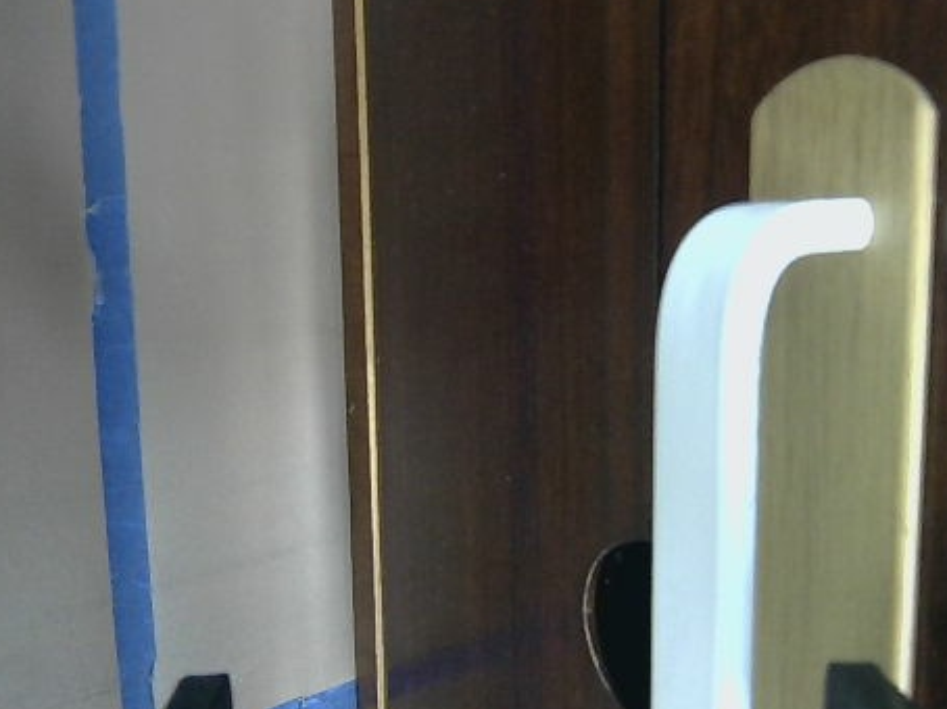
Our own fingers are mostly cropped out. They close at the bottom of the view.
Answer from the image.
wrist frame vert delta from the gripper's centerline to the pale handle ... up 0.07 m
